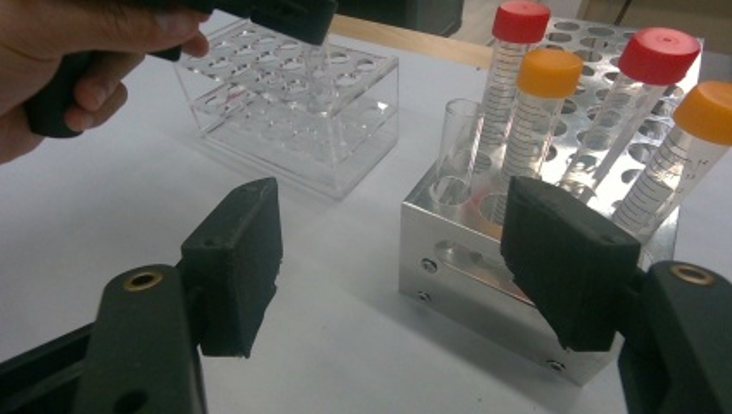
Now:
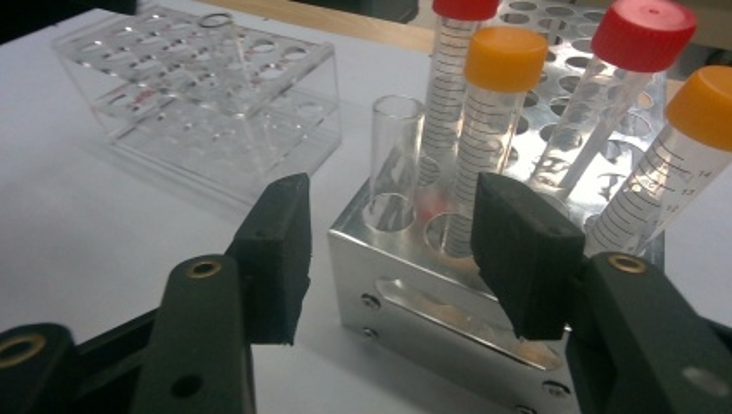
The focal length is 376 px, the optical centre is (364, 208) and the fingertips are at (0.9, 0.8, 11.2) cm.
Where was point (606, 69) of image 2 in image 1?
[635, 83]
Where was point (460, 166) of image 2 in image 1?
[508, 156]
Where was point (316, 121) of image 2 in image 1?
[379, 123]
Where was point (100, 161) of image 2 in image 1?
[193, 151]
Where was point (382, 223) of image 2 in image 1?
[444, 198]
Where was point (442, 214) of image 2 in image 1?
[492, 194]
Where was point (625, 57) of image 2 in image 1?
[646, 75]
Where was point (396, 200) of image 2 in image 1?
[455, 182]
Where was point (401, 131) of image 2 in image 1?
[463, 127]
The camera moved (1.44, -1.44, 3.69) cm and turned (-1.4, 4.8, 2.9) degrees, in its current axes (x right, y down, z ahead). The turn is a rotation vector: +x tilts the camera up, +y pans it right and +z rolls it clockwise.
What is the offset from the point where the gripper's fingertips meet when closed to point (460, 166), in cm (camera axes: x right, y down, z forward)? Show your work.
In image 1: (508, 156)
Lens distortion: small
With the camera's turn undone = (508, 156) rotated by (1.4, -4.8, -2.9) degrees = (470, 142)
Shift in y = 142 - 166 = -24 px
Pixels from centre = 142 - 208 = -66 px
Depth = (focal length · move down - pixels from centre · move ahead) / shift = (376 · (-1.44) - (-66) · 3.69) / (-24) = (-541.44 - (-243.54)) / (-24) = -297.9 / (-24) = 12.4 cm
Right of the camera = (x - centre x) · depth / focal length = (460 - 364) · 12.4 / 376 = 3.2 cm
Down from the camera = (y - centre y) · depth / focal length = (166 - 208) · 12.4 / 376 = -1.4 cm
From the fingertips = (right, down, depth) - fingertips = (3.2, -1.4, 12.4) - (0.9, 0.8, 11.2) = (2.3, -2.2, 1.2) cm
Would the fingertips close on that exact spot? no
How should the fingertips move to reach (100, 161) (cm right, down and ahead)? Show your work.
In image 1: (193, 151)
Lens distortion: small
With the camera's turn undone = (193, 151) rotated by (1.4, -4.8, -2.9) degrees = (150, 149)
Shift in x = 150 - 100 = 50 px
Pixels from centre = 150 - 364 = -214 px
Depth = (focal length · move right - pixels from centre · move ahead) / shift = (376 · 1.44 - (-214) · 3.69) / 50 = (541.44 - (-789.66)) / 50 = 1331.1 / 50 = 26.6 cm
Right of the camera ≈ -18.9 cm
Down from the camera ≈ -3.4 cm
From the fingertips = (right, down, depth) - fingertips = (-18.9, -3.4, 26.6) - (0.9, 0.8, 11.2) = (-19.8, -4.2, 15.4) cm
Would the fingertips close on that exact spot? no
